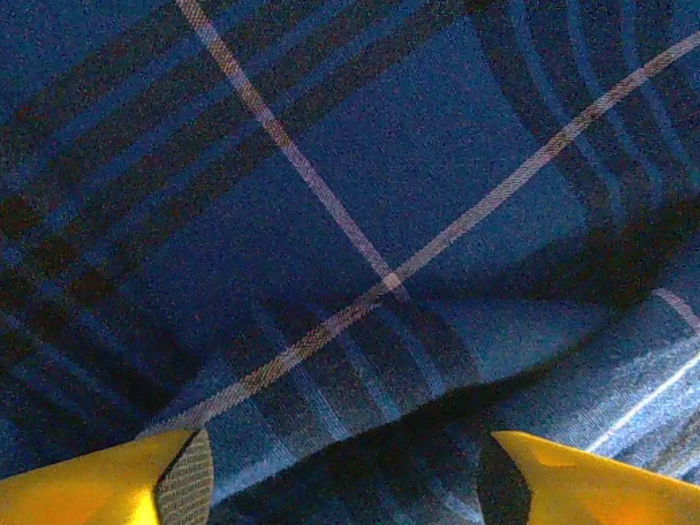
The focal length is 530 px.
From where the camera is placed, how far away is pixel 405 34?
0.101 metres

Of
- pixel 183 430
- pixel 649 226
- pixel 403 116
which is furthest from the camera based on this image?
pixel 649 226

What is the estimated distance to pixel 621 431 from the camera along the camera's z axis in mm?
126

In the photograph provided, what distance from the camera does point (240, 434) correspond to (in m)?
0.100

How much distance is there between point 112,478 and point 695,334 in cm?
11.9

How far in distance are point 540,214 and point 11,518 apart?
112mm

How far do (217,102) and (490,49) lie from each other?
5.7 centimetres

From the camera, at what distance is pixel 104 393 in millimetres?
108

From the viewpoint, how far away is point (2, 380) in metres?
0.101

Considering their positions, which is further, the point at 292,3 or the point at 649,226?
the point at 649,226

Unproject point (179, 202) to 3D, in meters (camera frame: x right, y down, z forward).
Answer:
(-0.032, -0.011, 0.098)

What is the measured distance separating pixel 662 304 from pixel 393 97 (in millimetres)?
77

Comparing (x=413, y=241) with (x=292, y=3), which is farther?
(x=413, y=241)

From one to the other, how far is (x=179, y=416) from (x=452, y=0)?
95 mm

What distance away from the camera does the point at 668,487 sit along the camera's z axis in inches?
2.73

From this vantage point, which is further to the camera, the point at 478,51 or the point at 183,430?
the point at 478,51

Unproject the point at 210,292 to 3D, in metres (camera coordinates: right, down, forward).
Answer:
(-0.028, 0.006, 0.107)

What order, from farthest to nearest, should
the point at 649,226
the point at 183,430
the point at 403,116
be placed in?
1. the point at 649,226
2. the point at 403,116
3. the point at 183,430

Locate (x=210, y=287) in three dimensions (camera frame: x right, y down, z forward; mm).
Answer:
(-28, 5, 106)

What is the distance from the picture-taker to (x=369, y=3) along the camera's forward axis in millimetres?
96

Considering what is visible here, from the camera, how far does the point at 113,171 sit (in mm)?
92

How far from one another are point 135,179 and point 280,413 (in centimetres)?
5.1

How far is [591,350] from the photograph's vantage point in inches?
4.75
